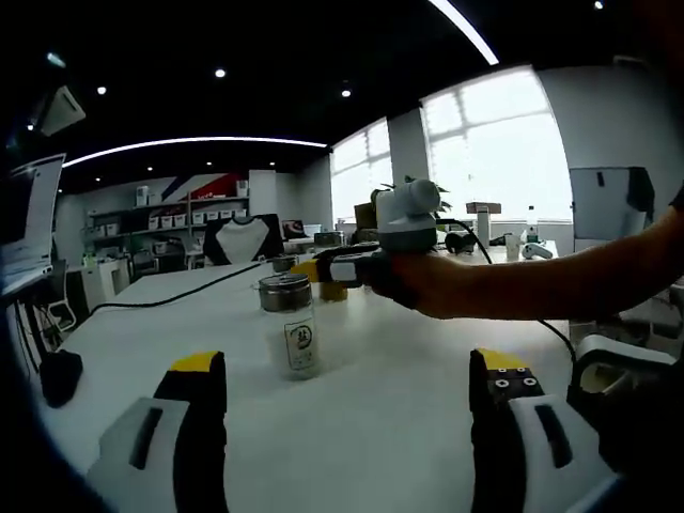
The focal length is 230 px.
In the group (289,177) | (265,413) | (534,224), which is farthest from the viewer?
(289,177)

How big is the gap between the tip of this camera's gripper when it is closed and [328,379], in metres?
0.075

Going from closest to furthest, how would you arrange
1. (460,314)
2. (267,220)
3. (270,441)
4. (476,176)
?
(270,441) < (460,314) < (267,220) < (476,176)

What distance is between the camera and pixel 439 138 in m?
2.400

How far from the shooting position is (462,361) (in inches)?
6.86

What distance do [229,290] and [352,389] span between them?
45.2 centimetres

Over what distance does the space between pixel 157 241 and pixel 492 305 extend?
17.499ft

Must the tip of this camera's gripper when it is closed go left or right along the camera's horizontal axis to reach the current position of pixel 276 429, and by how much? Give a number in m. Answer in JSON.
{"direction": "left", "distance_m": 0.046}

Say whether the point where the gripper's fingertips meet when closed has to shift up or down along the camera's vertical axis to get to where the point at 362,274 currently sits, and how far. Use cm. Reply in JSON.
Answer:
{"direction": "up", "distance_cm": 3.1}

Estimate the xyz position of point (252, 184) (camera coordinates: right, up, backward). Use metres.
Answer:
(-2.270, 1.678, -4.734)

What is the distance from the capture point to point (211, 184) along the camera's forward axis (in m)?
4.229

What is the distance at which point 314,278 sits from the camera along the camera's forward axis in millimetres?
269

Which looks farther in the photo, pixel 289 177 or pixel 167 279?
pixel 289 177

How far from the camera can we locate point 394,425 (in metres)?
0.113

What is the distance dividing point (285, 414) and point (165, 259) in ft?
16.262

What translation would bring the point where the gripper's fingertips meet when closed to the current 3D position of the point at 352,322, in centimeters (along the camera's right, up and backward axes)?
(0.6, -4.0, -17.4)

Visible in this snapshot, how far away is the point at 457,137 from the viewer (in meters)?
2.195

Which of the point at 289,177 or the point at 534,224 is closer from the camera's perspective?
the point at 534,224

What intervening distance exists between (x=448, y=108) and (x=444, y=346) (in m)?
3.005

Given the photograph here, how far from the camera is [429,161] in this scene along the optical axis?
8.364 ft

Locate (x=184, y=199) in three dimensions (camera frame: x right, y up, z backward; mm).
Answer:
(-3630, 1245, -3844)

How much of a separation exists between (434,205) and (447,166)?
2.662m

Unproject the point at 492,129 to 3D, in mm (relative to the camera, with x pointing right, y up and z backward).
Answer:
(1568, 1389, -1817)

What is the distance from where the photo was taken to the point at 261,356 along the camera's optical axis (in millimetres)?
209

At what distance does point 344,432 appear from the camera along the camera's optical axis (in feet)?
0.365

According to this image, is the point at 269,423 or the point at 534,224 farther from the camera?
the point at 534,224

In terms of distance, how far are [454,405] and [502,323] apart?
16.8 cm
